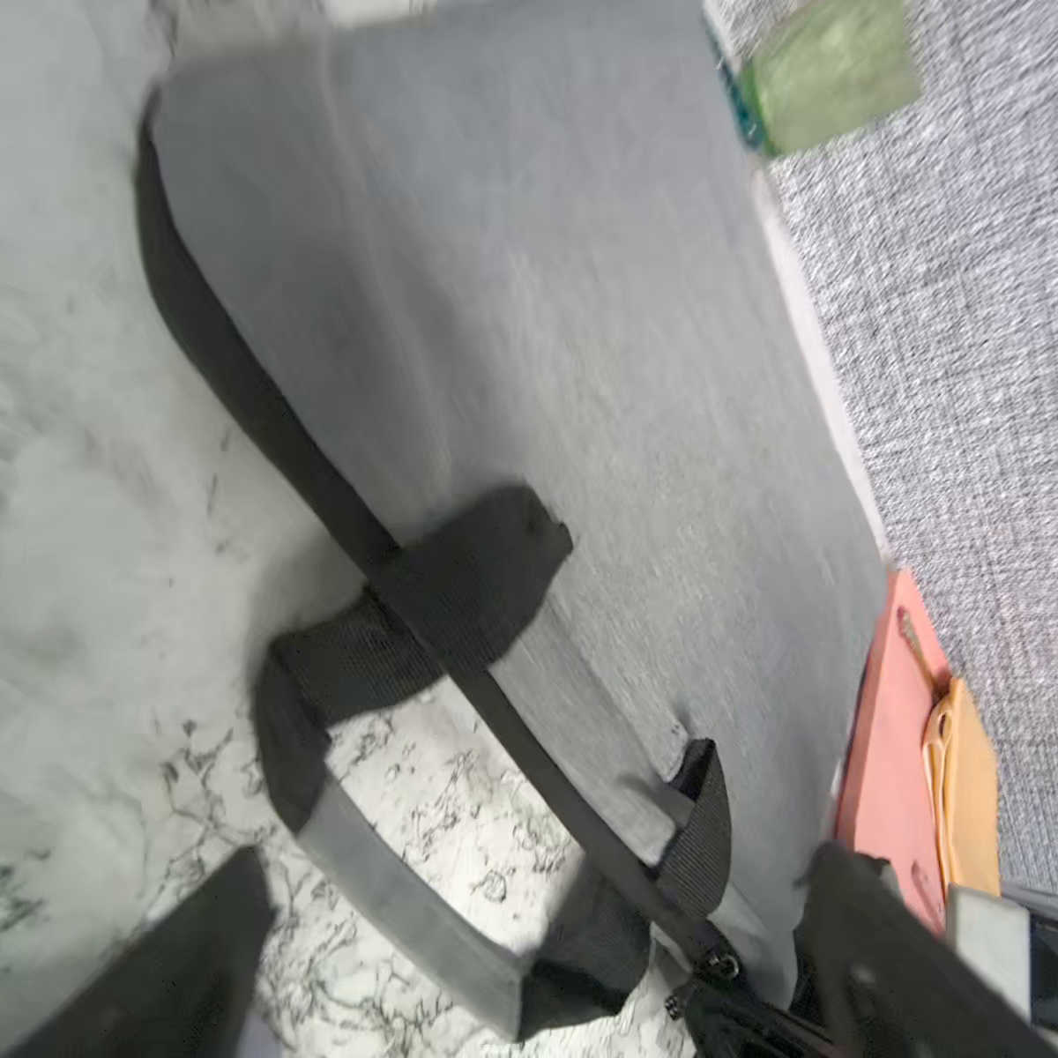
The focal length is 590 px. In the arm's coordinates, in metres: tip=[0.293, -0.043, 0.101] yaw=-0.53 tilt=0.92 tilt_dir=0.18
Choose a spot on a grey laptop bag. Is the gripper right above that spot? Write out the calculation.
Grey laptop bag: pixel (531, 322)
Spot straight below the gripper: (295, 759)
Gap right in the picture ≈ 0.068 m
Gap up in the picture ≈ 0.123 m
Picture right, in the arm's axes = (cos(yaw), sin(yaw)) = (cos(-0.53), sin(-0.53)) = (0.863, -0.506)
Picture up, in the arm's axes = (-sin(yaw), cos(yaw)) = (0.506, 0.863)
Move = gap right · picture right + gap up · picture up = 0.068 · (0.863, -0.506) + 0.123 · (0.506, 0.863) = (0.121, 0.072) m
New position = tip + move = (0.293, -0.043) + (0.121, 0.072) = (0.414, 0.029) m
Distance to move = √(0.121² + 0.072²) = 0.141 m
Lined up (within 0.02 m)? 0.141 ≥ 0.02, so no
